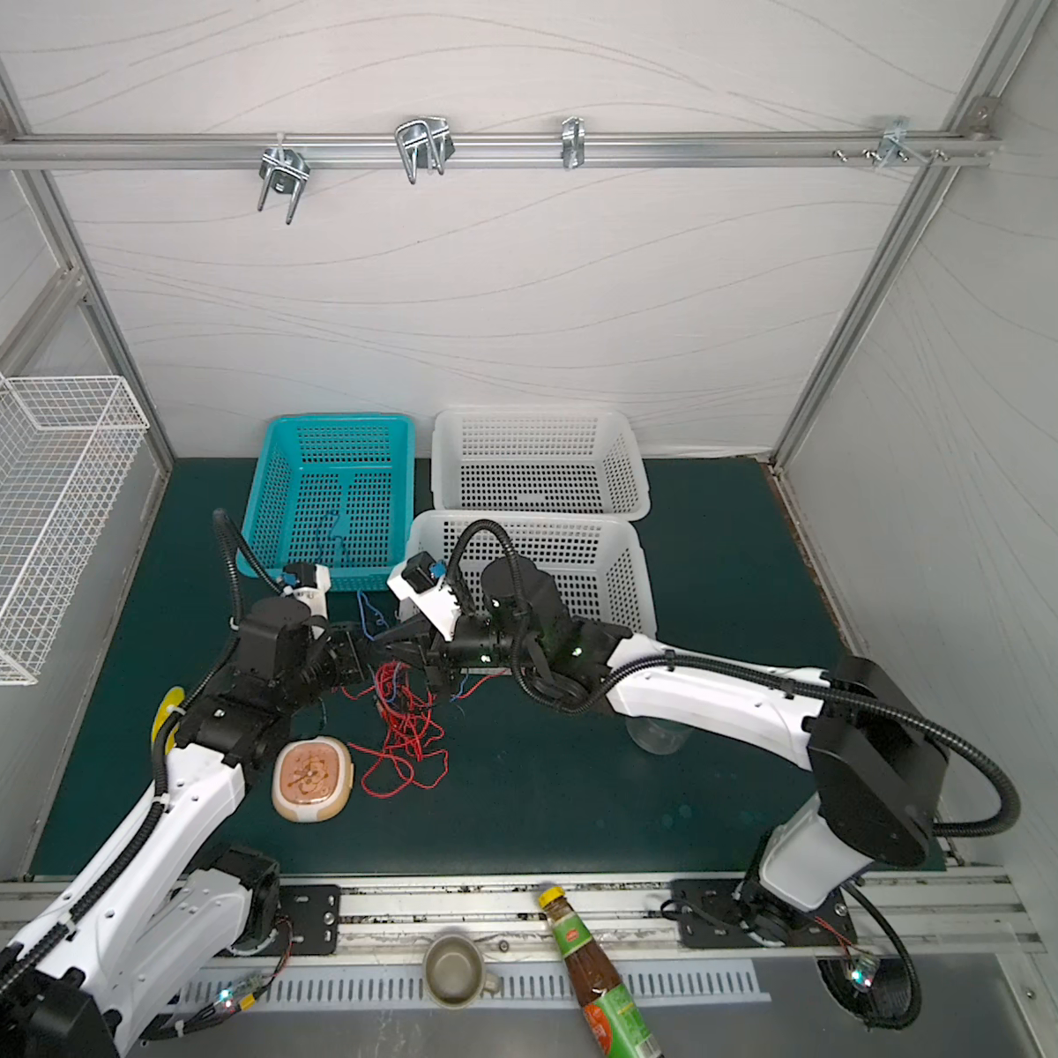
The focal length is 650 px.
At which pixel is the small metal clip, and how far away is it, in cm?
(573, 147), 80.2 cm
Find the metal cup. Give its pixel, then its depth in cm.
(456, 976), 71.2 cm
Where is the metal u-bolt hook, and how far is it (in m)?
(285, 168), 0.834 m
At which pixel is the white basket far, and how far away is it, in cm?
(577, 462), 123.3 cm
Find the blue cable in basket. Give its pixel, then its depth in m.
(352, 528), 1.134 m
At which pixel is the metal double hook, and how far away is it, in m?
(426, 138), 0.775 m
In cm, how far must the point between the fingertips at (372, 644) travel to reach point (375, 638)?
1.3
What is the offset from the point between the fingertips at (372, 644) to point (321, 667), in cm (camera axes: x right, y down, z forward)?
-4.9, 1.6, -4.9
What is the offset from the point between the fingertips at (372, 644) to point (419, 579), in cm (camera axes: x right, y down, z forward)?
5.8, -8.2, -8.5
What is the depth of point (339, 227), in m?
0.90
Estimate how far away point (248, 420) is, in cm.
117.6
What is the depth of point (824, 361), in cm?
109.8
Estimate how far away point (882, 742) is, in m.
0.49
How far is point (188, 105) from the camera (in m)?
0.80
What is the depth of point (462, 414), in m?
1.19
